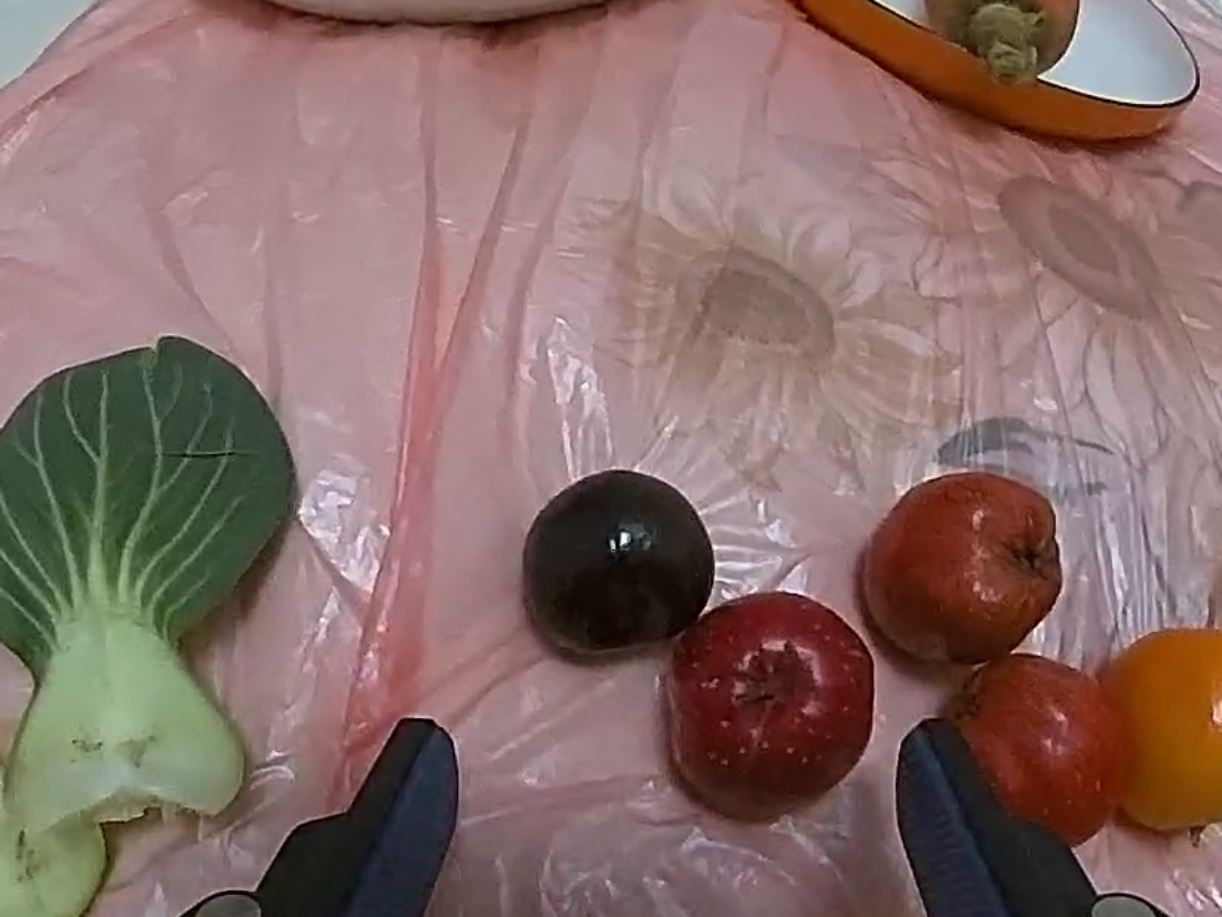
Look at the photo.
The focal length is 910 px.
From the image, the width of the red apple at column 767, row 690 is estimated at 29mm.
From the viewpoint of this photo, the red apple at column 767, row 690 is 121mm away.
